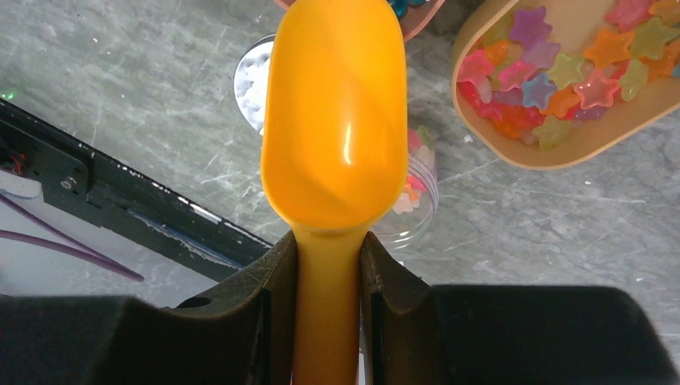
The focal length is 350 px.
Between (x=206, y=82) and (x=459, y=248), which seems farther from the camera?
(x=459, y=248)

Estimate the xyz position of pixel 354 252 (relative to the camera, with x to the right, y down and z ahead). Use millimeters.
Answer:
(3, 22, 125)

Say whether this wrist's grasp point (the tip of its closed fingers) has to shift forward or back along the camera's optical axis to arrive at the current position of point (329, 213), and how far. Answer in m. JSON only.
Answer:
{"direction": "back", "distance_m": 0.022}

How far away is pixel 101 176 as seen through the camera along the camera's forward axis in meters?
0.357

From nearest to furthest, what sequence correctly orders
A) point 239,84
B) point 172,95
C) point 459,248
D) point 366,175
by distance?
point 366,175 < point 239,84 < point 172,95 < point 459,248

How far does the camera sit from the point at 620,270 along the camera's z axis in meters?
0.313

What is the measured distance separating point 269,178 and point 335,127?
0.033 metres

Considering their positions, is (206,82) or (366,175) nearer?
(366,175)

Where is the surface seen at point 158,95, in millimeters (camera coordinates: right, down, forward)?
(-152, -77, 280)

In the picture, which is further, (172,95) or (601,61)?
(172,95)

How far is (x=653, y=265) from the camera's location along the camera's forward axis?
303 mm

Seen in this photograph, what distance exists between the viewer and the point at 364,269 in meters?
0.100

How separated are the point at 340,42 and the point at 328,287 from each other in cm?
10.0

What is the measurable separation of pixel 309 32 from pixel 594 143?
0.565ft

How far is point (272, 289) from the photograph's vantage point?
8.3 centimetres

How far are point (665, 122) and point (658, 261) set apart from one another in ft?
0.474

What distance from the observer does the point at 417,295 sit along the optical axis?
0.077m

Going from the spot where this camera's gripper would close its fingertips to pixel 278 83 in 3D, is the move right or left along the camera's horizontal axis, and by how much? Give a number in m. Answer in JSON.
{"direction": "left", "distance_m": 0.022}

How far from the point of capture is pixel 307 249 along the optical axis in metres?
0.124

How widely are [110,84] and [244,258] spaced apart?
221 mm

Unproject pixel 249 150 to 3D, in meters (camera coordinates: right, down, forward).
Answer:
(-0.083, -0.035, 0.300)

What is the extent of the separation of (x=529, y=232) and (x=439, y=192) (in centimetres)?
9.1

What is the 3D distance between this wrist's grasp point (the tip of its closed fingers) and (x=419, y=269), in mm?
237

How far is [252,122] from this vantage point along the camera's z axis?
267mm

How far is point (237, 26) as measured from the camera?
23.1 centimetres

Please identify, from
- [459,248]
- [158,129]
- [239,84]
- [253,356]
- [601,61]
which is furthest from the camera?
[459,248]

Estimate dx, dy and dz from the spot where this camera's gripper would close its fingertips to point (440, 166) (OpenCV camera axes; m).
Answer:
(0.080, -0.038, 0.126)
